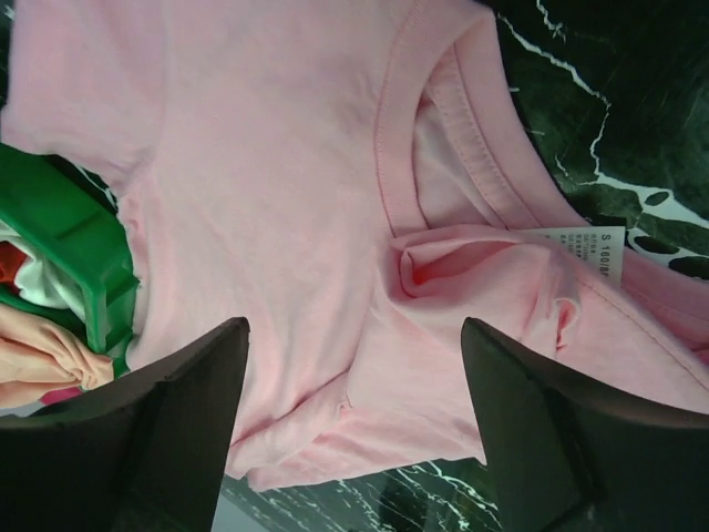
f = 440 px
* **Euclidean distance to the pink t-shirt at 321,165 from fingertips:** 0.096 m.
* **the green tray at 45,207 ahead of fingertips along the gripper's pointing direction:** 0.163 m.
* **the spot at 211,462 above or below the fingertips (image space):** Below.
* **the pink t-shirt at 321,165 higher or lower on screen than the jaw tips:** Higher.
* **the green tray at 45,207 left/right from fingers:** Left 0.232 m.
